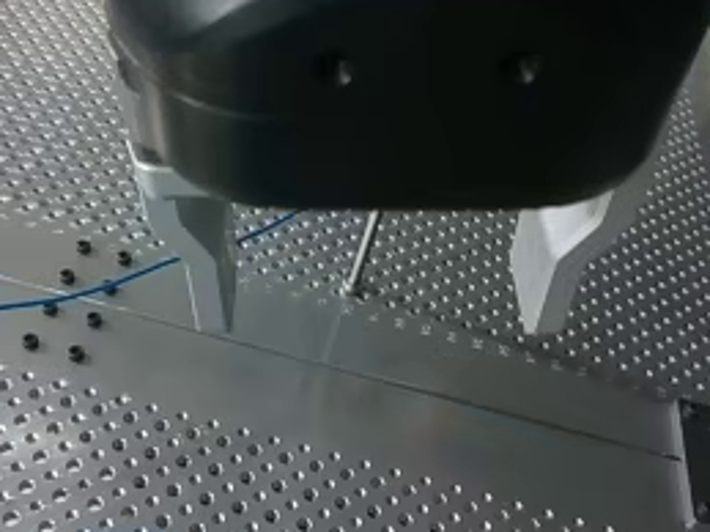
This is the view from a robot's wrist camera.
| depth to the spot at pixel (x=703, y=300) | 70.8 cm |
| which farther the spot at pixel (x=259, y=316) or the spot at pixel (x=305, y=516) | the spot at pixel (x=259, y=316) |
| depth at the spot at pixel (x=327, y=333) | 59.4 cm |
| the spot at pixel (x=116, y=176) camera range | 65.2 cm |
| direct distance the spot at pixel (x=64, y=388)–the spot at pixel (x=305, y=516) | 17.1 cm |
